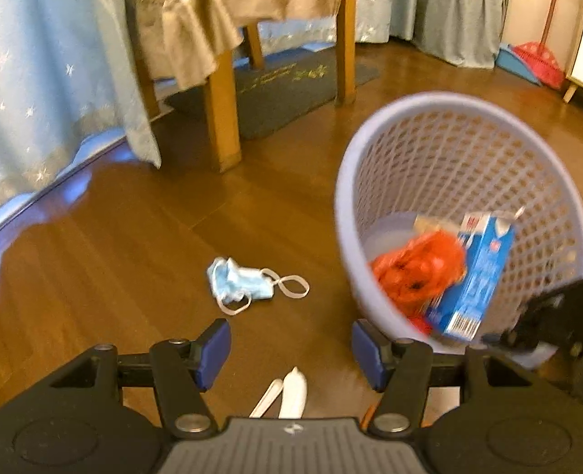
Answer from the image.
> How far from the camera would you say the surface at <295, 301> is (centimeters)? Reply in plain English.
Close to 43.4cm.
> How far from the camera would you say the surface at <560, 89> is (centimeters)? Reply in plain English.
Close to 103.9cm.
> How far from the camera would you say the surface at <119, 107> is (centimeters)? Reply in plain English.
Close to 52.3cm.
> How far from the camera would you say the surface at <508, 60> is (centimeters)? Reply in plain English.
Close to 111.2cm.
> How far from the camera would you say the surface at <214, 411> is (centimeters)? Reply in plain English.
Close to 33.8cm.
